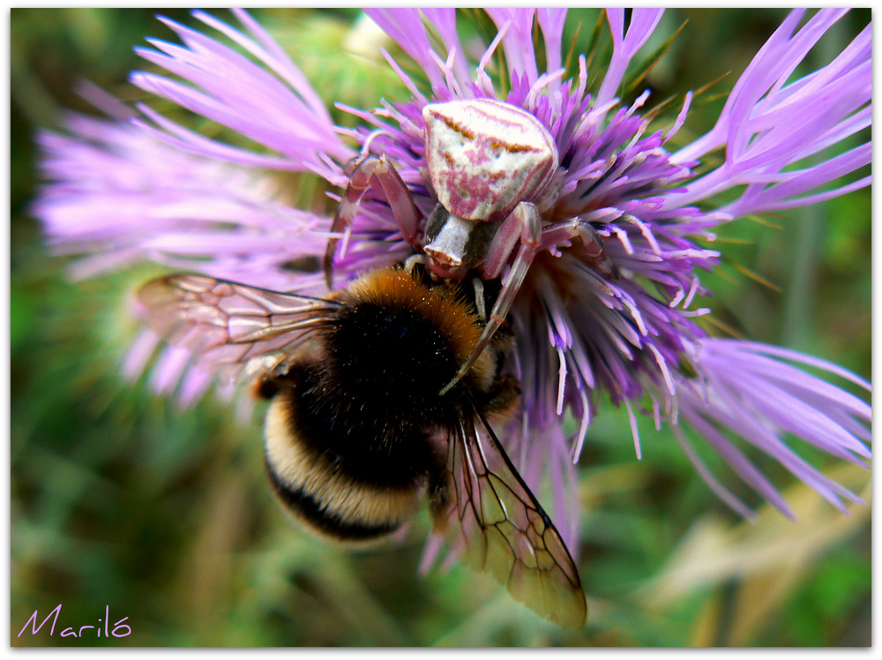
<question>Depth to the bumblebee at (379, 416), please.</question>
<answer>5.5 cm</answer>
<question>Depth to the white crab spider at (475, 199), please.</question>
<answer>5.3 cm</answer>
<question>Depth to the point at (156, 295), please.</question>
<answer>6.2 cm</answer>
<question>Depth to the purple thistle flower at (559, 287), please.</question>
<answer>6.0 cm</answer>
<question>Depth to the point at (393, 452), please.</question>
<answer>5.6 cm</answer>
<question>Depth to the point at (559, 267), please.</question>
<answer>5.9 cm</answer>
